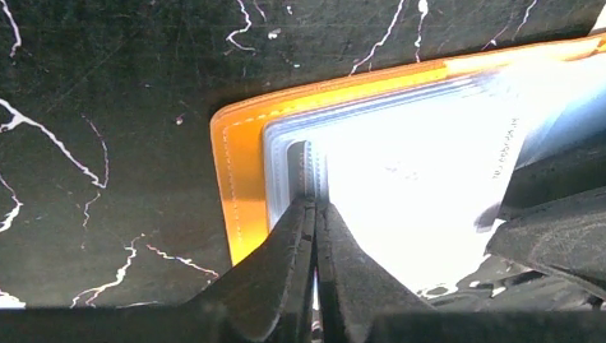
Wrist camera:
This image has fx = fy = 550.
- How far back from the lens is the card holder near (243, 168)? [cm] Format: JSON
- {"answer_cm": 13.6}
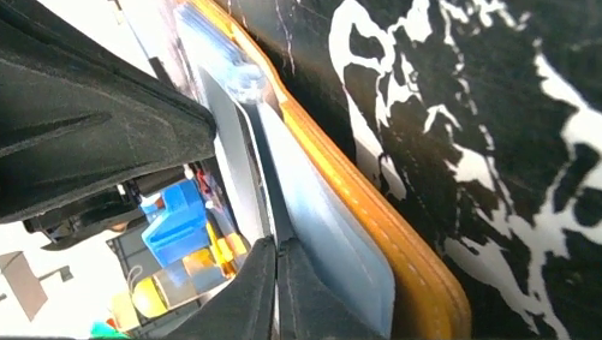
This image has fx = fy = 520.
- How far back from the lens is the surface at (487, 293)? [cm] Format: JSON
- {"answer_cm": 7.7}
